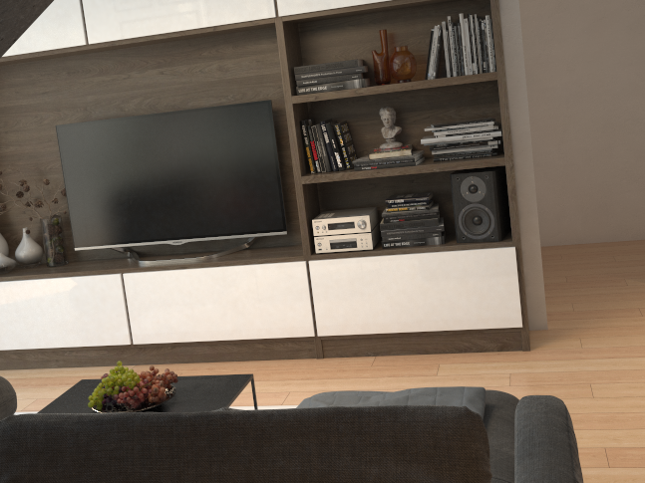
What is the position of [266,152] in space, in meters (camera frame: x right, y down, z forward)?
(-0.28, -0.45, 4.48)

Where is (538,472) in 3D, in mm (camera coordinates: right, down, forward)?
(376, 402, 1583)

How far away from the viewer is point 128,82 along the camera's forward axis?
4.71m

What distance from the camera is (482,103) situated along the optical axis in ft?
14.3

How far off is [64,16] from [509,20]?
7.25 ft

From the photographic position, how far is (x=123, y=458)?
3.63ft

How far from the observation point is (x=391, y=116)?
14.2 feet

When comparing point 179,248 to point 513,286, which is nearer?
point 513,286

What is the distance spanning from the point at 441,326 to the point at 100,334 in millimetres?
1792

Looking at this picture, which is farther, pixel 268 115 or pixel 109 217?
pixel 109 217

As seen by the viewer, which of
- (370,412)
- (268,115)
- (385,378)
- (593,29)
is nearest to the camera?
(370,412)

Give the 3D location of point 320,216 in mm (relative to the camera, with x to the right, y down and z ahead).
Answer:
(-11, -125, 4420)

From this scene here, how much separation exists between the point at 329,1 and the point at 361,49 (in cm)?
41

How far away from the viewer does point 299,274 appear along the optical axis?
4.37 meters

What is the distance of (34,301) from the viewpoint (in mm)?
4721

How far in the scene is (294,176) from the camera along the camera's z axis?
14.1ft

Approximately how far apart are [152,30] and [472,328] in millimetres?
2118

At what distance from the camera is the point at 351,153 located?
4398 mm

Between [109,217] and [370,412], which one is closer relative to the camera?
[370,412]

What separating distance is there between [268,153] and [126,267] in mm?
966

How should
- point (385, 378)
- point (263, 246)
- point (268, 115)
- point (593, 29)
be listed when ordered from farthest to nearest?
point (593, 29), point (263, 246), point (268, 115), point (385, 378)

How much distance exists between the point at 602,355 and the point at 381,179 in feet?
4.41

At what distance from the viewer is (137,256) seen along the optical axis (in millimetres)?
4789
